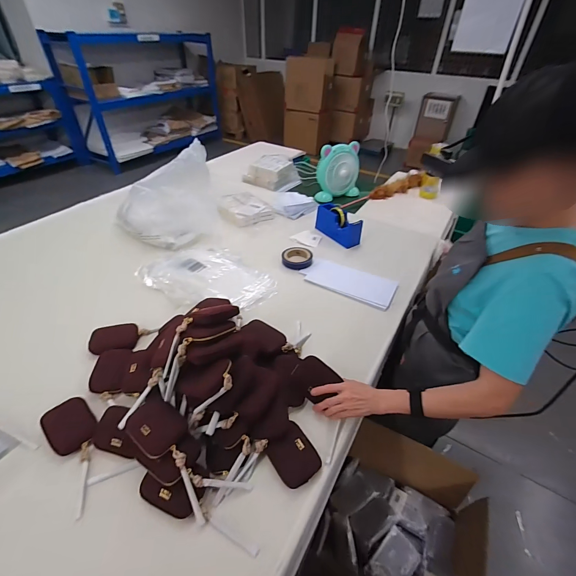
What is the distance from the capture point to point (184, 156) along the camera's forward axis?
113.4cm

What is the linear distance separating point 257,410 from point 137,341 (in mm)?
418

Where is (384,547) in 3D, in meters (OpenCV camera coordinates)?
(0.268, 0.722, 0.854)

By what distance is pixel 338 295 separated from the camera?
100.3 centimetres

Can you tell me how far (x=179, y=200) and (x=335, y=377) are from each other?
86.1cm

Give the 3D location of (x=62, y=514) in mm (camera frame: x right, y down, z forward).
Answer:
(-396, 397, 543)

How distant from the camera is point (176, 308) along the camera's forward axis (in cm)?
95.7

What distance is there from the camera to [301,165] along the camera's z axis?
2.206 metres

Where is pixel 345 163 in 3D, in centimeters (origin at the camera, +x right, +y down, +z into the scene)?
(30.1, -65.2, 160.4)

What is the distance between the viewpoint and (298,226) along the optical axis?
4.380 feet

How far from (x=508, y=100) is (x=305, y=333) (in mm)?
645

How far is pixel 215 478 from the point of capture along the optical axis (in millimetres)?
583

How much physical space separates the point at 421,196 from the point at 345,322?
3.319 feet

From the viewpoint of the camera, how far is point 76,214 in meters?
1.342

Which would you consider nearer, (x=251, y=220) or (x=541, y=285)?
(x=541, y=285)

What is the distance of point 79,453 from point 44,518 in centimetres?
10.4

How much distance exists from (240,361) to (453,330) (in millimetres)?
479

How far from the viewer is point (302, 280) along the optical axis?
3.458ft

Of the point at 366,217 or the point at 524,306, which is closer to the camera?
the point at 524,306

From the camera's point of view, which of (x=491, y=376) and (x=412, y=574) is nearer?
(x=491, y=376)

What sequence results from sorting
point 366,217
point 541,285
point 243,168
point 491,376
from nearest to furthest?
point 541,285, point 491,376, point 366,217, point 243,168

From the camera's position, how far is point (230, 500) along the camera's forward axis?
56.1cm

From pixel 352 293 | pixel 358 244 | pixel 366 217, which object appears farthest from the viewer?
pixel 366 217
